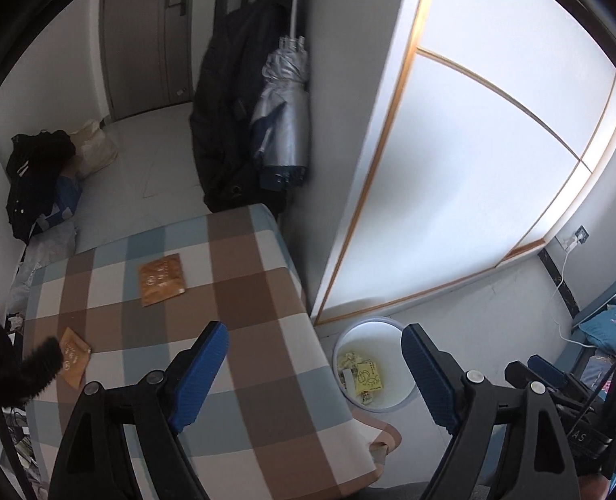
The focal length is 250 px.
Need the farther of the spot at pixel (154,381) and the spot at pixel (289,161) from the camera. Format: JSON
=> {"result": "spot at pixel (289,161)"}
Let me know the depth of the spot at pixel (142,172). Give it in centimeters. Round it. Format: JSON
=> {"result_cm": 108}
What's the straight distance from the spot at pixel (232,151) over to the spot at pixel (142,172), in centimeters? Round it. Format: JSON
=> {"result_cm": 110}
